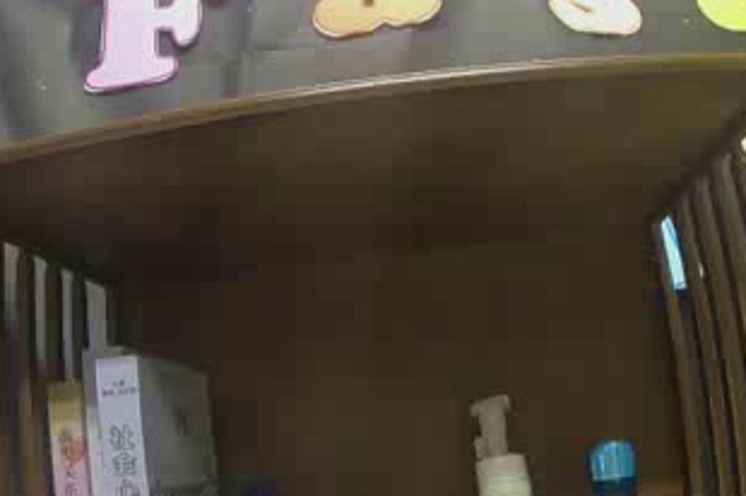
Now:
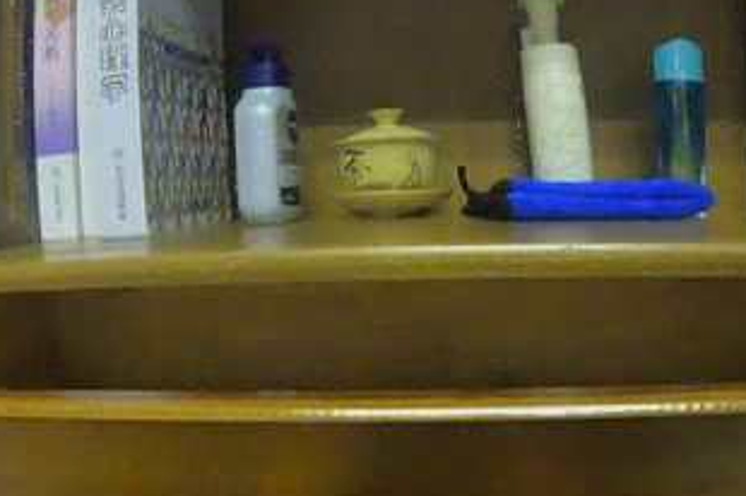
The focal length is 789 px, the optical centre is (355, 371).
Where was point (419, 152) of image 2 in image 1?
out of view
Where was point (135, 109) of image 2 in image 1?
out of view
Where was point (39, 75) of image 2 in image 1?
out of view
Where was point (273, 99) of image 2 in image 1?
out of view
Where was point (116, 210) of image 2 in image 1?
out of view
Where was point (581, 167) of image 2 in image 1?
out of view
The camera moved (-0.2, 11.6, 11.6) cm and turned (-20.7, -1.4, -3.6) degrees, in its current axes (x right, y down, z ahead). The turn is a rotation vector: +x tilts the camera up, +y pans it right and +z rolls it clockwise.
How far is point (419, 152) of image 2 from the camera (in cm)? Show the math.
Match in image 1: out of view, so can't triangulate
Depth by eye ~ 49.0 cm
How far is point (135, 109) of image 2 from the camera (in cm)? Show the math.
Match in image 1: out of view, so can't triangulate
Depth by eye ~ 41.1 cm
